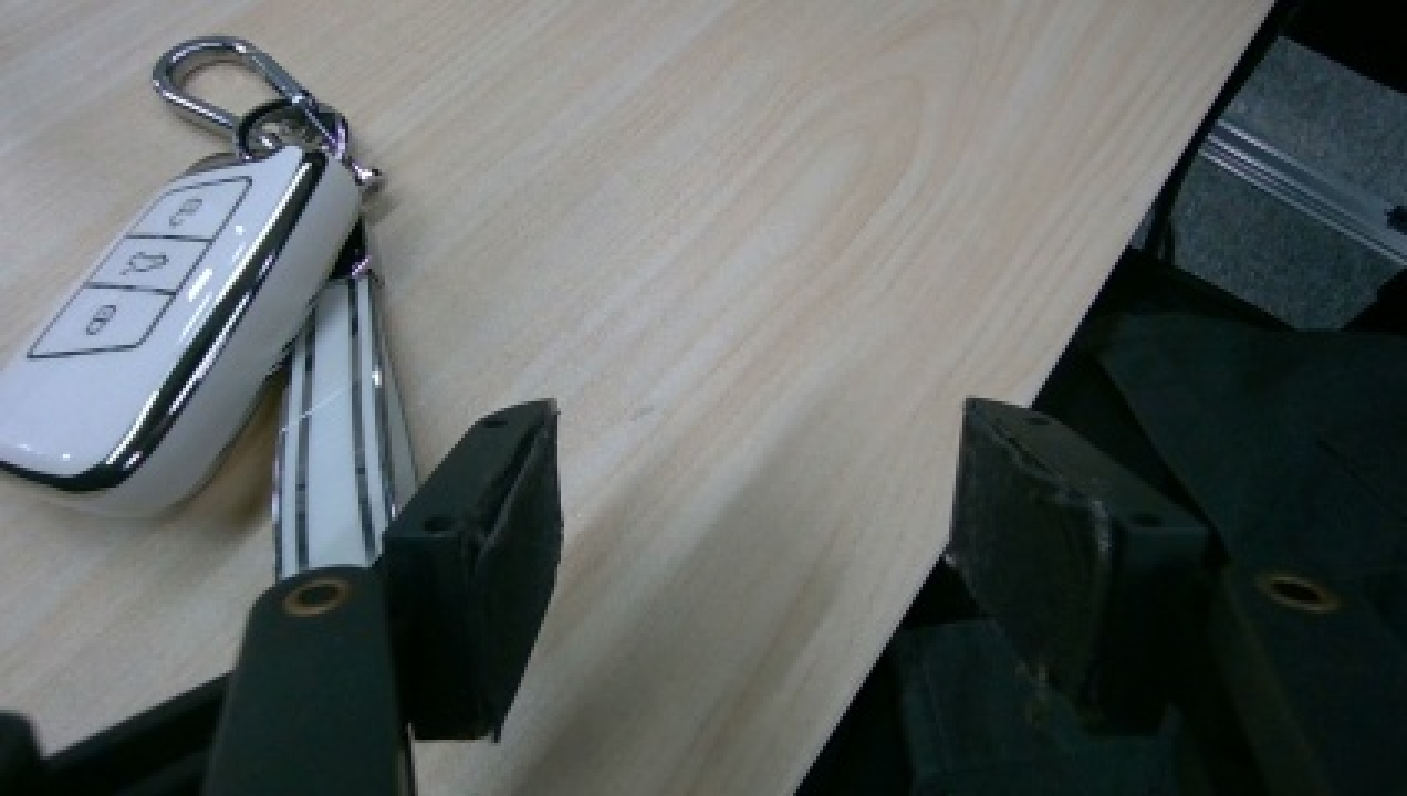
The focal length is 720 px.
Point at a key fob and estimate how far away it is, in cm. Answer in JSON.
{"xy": [134, 379], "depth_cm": 10.6}
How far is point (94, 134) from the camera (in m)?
0.15
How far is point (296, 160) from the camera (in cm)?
12.2
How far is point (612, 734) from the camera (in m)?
0.11
